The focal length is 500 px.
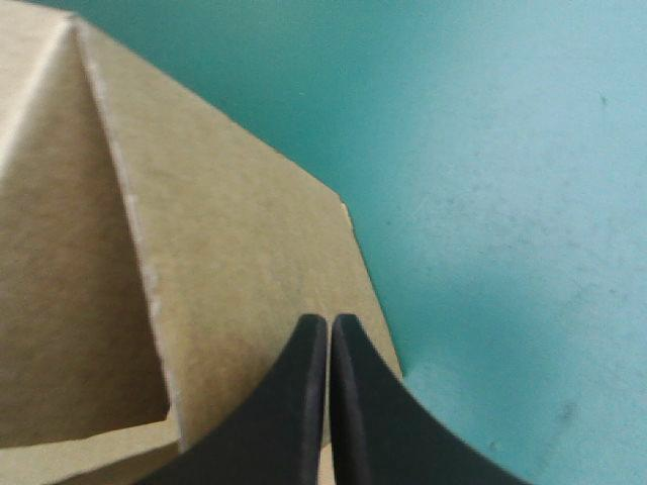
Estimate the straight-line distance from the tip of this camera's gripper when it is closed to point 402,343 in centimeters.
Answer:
14.4

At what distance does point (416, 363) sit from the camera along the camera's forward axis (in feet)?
0.83

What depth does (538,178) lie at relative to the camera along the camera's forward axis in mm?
243

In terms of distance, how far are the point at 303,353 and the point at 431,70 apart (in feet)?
0.68

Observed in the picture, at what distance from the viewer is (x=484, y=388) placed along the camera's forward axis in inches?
9.58

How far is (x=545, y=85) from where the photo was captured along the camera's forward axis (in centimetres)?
24.5

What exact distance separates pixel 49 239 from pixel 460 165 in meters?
0.20

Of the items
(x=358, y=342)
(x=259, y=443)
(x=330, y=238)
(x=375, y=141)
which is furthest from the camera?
(x=375, y=141)

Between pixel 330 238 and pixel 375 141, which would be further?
pixel 375 141

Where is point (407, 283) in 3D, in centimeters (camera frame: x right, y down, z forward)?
(4.4, 3.3, 25.9)

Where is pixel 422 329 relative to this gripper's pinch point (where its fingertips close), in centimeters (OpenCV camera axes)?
(5.0, 2.4, 13.3)

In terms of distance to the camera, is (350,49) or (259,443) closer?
(259,443)

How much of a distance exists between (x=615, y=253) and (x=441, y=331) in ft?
0.29

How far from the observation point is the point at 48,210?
108mm

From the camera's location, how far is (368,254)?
0.27m

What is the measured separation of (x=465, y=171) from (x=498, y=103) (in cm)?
3.7

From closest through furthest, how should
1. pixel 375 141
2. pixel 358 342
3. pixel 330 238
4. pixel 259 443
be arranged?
pixel 259 443, pixel 358 342, pixel 330 238, pixel 375 141

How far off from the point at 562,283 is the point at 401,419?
7.44 inches

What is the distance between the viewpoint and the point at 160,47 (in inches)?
12.56

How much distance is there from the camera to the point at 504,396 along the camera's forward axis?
0.24 meters

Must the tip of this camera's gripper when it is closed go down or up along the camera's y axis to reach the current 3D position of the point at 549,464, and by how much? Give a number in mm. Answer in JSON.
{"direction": "down", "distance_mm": 81}

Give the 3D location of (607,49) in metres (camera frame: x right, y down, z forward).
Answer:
(0.134, -0.080, 0.238)

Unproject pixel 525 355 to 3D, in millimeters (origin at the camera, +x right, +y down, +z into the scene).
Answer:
(96, 65, 239)

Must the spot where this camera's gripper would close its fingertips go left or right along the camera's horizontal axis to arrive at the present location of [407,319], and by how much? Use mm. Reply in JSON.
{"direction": "right", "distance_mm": 43}

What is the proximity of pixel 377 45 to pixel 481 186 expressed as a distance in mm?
96

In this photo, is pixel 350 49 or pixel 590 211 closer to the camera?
pixel 590 211

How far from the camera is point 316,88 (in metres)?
0.28
